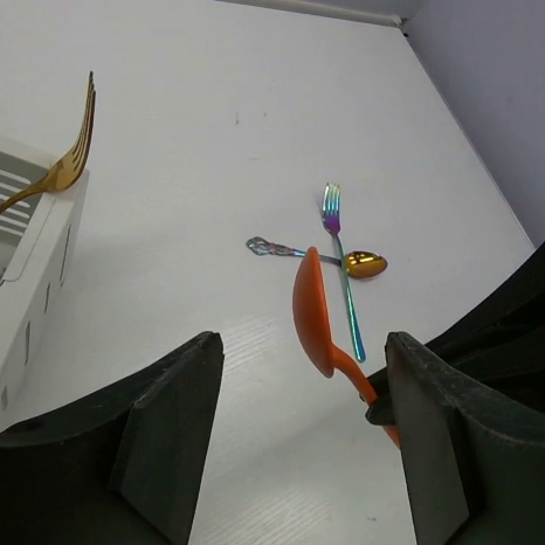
Input: If tape were laid horizontally from the left edge of the picture, which would it reach using less tape, the gold fork at (64, 172) or the orange spoon at (309, 295)?
Output: the gold fork
Input: In normalised coordinates running from -1 at the right edge to +1 at the left edge, is the gold fork at (64, 172)'s horizontal coordinate negative or positive?
Output: positive
